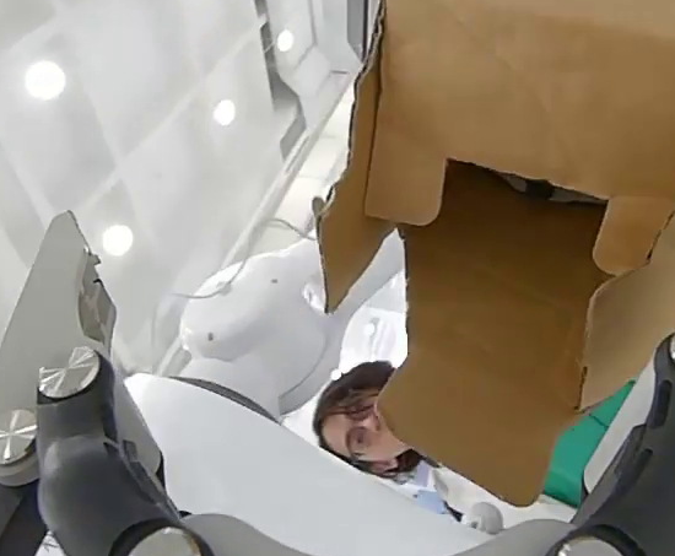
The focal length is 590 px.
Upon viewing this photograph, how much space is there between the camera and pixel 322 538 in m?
0.367

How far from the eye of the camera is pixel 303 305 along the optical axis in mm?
547

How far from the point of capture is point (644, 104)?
0.381ft

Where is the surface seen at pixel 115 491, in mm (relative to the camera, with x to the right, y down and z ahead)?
(-24, 23, 69)

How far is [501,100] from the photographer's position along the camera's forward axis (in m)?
0.131

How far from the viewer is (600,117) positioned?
0.121 metres

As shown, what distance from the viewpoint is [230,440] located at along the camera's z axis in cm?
39.7

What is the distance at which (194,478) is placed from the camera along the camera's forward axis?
0.372 meters

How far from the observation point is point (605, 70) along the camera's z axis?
11.6cm

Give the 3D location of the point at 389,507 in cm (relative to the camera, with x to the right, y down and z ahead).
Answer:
(2.7, 14.7, 40.1)
